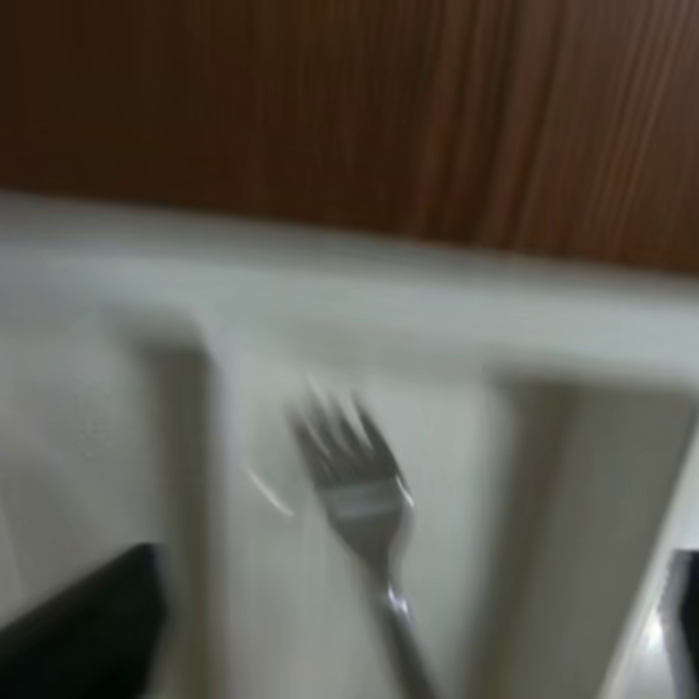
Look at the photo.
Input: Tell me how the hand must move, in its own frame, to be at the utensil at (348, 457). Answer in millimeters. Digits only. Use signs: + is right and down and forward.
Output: (-21, 42, 93)
